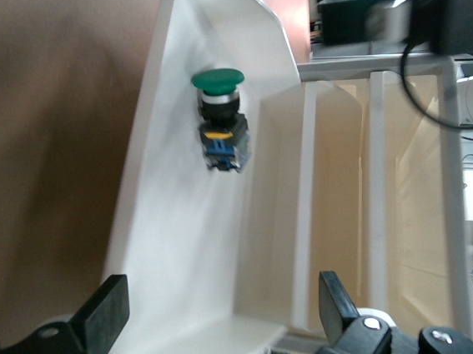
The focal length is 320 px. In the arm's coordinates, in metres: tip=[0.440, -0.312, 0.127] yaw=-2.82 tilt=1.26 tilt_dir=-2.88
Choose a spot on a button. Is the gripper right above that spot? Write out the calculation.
Button: pixel (220, 120)
Where the gripper would land: (29, 248)
Gap right in the image ≈ 0.099 m
Gap up in the image ≈ 0.077 m
Image right, in the arm's axes = (cos(yaw), sin(yaw)) = (cos(-2.82), sin(-2.82)) = (-0.949, -0.316)
Image up, in the arm's axes = (-sin(yaw), cos(yaw)) = (0.316, -0.949)
Move = gap right × image right + gap up × image up = 0.099 × (-0.949, -0.316) + 0.077 × (0.316, -0.949) = (-0.070, -0.104) m
Goal = tip + move = (0.440, -0.312) + (-0.070, -0.104) = (0.370, -0.416) m
Distance to move = √((-0.070)² + (-0.104)²) = 0.125 m
Lined up (within 0.02 m)? 0.125 ≥ 0.02, so no
